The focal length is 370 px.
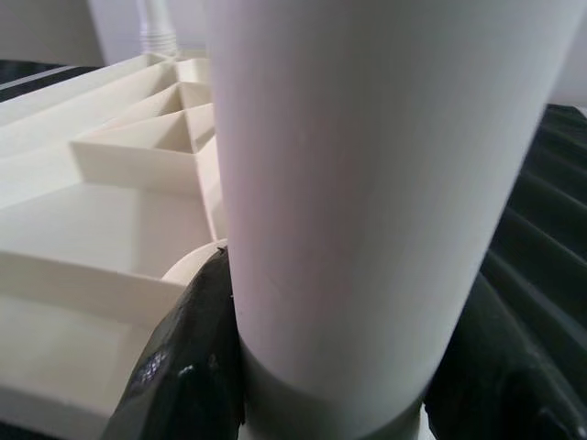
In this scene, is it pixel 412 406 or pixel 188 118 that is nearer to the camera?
pixel 412 406

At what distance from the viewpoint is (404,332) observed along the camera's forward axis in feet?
0.171

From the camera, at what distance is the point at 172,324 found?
0.061m

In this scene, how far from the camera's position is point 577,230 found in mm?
229

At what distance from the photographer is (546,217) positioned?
0.795ft

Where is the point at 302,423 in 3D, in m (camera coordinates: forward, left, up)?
(0.061, -0.002, -0.035)

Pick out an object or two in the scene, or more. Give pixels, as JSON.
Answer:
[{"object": "leg", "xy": [358, 183]}]

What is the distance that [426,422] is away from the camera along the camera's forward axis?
70 mm

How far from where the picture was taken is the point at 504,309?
6.0cm

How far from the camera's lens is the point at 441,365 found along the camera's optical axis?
2.43 inches

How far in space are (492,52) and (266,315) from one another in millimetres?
44

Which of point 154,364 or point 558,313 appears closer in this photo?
point 154,364

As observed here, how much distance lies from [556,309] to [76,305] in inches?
9.33

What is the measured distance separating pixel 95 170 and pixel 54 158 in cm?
2.8

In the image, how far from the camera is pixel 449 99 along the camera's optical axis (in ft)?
0.140

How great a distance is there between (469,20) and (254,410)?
68 mm

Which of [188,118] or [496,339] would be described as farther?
[188,118]

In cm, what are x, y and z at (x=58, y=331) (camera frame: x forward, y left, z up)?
(16.2, 10.1, -5.2)
